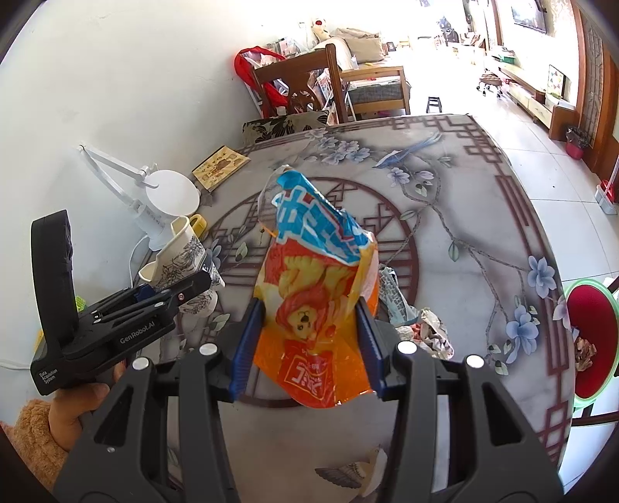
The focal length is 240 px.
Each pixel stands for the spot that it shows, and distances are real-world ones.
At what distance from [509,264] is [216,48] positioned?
127.9 centimetres

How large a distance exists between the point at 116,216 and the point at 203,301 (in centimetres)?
51.1

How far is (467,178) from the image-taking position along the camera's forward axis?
347mm

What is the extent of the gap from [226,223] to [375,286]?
0.429 meters

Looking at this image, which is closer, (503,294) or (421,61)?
(503,294)

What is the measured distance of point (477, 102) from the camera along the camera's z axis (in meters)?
1.815

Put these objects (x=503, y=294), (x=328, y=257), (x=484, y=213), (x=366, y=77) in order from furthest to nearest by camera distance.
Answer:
(x=366, y=77), (x=484, y=213), (x=503, y=294), (x=328, y=257)

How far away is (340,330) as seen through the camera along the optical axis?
110 mm

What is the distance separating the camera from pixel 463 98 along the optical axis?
192.8 centimetres

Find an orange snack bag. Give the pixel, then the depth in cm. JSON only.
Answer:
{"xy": [317, 308], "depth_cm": 11.1}

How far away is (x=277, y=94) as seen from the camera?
0.966 metres

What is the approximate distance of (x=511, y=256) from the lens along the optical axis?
24.2cm

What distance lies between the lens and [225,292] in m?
0.377

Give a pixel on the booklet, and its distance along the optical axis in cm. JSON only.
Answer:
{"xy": [221, 166], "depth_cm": 67.7}

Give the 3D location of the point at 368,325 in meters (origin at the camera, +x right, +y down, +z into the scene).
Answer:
(0.026, 0.036, 0.096)

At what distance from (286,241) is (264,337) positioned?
5.3 centimetres

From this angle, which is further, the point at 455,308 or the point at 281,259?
the point at 455,308

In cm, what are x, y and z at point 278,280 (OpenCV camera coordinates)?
(-1.4, 1.8, 11.3)

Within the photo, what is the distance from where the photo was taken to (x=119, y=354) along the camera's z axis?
9.4cm
